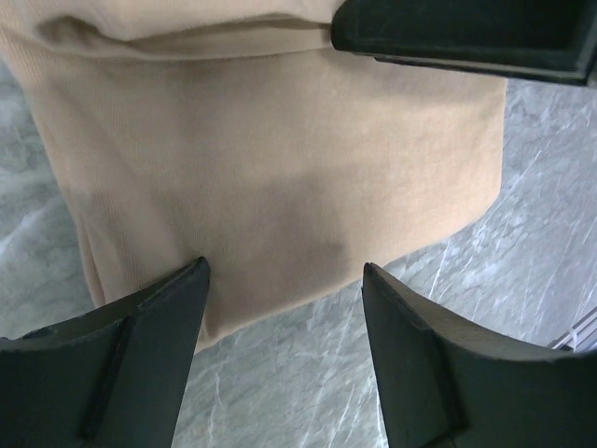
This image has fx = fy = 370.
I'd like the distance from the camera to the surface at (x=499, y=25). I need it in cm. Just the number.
9.1

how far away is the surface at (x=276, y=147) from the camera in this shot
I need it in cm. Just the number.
15.0

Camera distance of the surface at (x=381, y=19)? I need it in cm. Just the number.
11.5

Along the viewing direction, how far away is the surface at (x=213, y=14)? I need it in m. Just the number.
0.109

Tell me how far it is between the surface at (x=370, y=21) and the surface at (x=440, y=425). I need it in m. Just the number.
0.116

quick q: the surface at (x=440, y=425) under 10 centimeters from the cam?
yes

